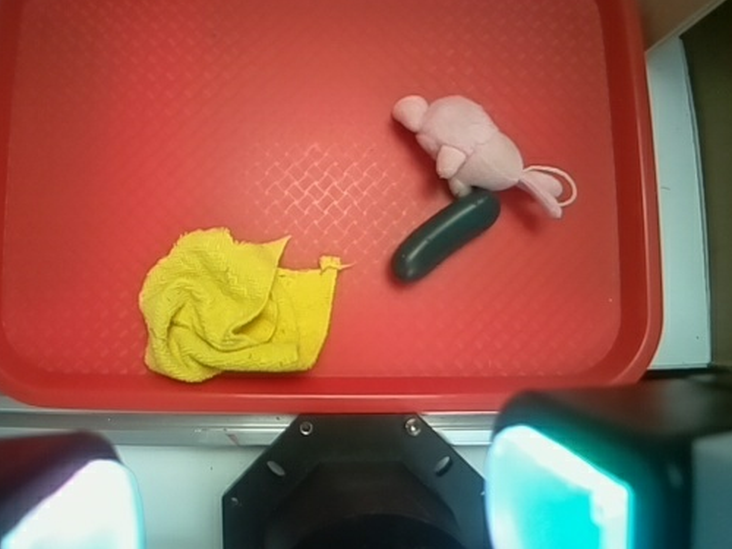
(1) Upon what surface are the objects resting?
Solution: The objects are resting on a red tray with a textured surface and raised edges.
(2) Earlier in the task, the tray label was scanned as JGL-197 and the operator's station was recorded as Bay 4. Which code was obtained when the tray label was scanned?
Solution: The tray label was scanned as JGL-197.
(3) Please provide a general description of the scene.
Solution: A red tray holds a crumpled yellow cloth, a pale pink plush toy with a looped cord, and a dark green object shaped like a small cucumber. The plush toy and the green object lie close together, while the cloth lies apart from them to the left. Dark parts of a gripper are visible along the bottom of the view.
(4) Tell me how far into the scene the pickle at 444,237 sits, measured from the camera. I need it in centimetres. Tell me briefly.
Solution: About 27.2 centimeters.
